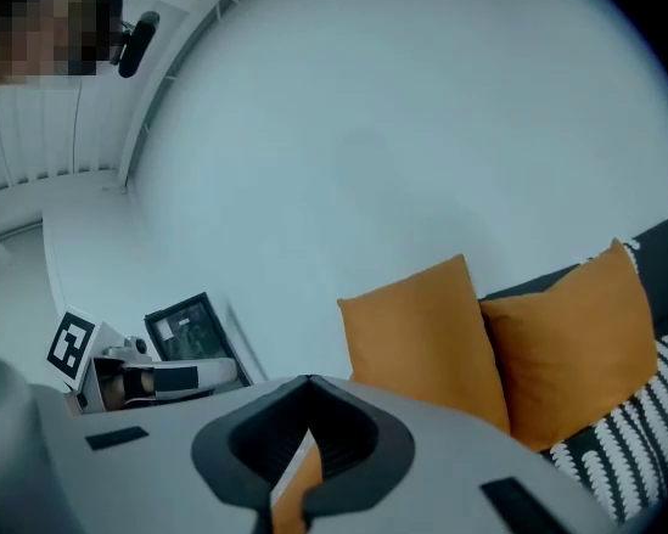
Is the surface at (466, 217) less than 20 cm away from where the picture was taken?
no
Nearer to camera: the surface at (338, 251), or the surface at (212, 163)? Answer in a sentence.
The surface at (338, 251) is nearer the lens.
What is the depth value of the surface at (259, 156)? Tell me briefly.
Estimated at 65.5 cm.
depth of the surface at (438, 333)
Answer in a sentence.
The camera is 38.0 cm from the surface at (438, 333).
